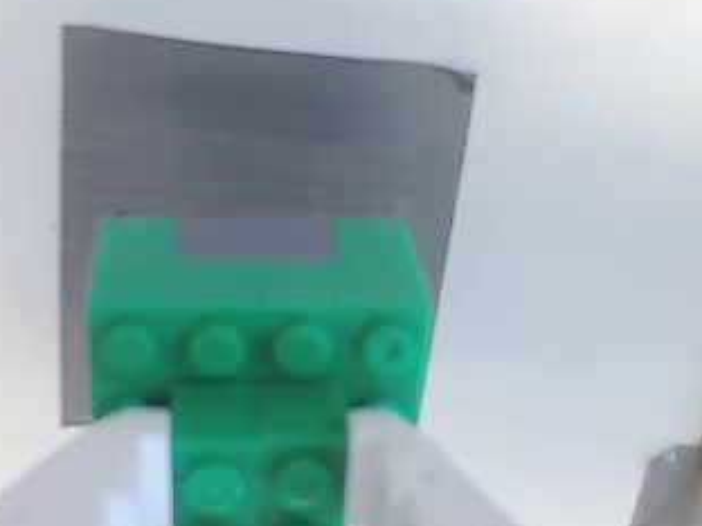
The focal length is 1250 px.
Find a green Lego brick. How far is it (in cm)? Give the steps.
Position in the image: (262, 349)
Opposite edges: (92, 394), (418, 397)
Span in pixels = sqrt((418 - 92)^2 + (397 - 394)^2) = 326 px
True span: about 3.2 cm
Depth = focal length * true span / span in pixels = 1250 * 3.2 / 326 = 12.3 cm
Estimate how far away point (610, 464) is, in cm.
17.3
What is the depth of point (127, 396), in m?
0.12
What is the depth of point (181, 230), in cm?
13.4
